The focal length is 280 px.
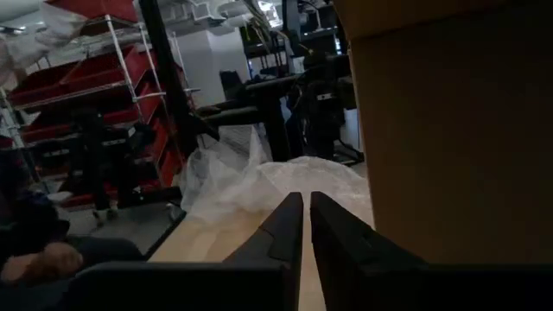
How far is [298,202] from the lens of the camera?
9.5 centimetres

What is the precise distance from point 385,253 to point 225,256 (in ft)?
1.460

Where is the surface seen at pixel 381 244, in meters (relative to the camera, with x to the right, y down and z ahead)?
(0.024, 0.020, 0.065)

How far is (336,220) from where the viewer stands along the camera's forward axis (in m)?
0.078

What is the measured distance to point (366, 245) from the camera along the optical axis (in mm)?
64

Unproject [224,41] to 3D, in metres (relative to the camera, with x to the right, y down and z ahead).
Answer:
(-0.596, -1.306, 3.150)

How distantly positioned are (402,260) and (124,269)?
0.052 meters

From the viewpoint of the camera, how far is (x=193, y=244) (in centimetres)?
51.6

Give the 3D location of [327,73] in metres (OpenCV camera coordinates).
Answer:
(0.113, -0.183, 0.619)

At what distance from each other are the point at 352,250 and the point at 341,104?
0.554 m

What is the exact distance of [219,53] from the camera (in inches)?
125.01

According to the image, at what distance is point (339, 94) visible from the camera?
1.913 feet

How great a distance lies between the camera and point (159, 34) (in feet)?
2.610

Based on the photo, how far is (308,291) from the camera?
34.8 cm

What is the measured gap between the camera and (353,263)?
6.0cm
